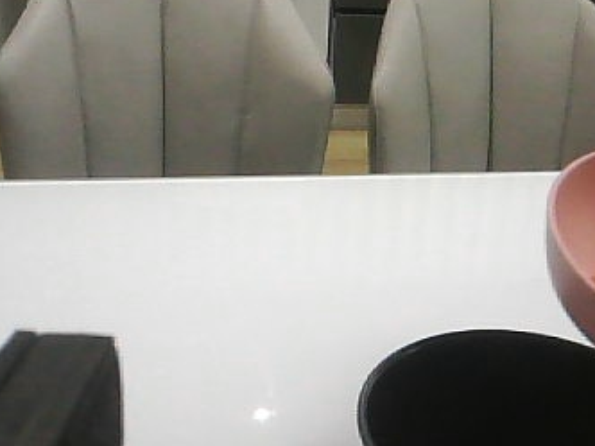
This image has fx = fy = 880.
Of the point at (47,400) and the point at (534,285), nearest the camera position is the point at (47,400).
The depth at the point at (443,45) is 139.5cm.
In this image, the depth of the point at (0,378) is roughly 9.4cm.
Comparing the point at (224,265) with the point at (336,371), the object at greater depth is the point at (224,265).
In camera coordinates, the point at (508,31) has a depth of 143.2cm.
The distance from the point at (336,371) to the point at (224,265) is 18.2cm.
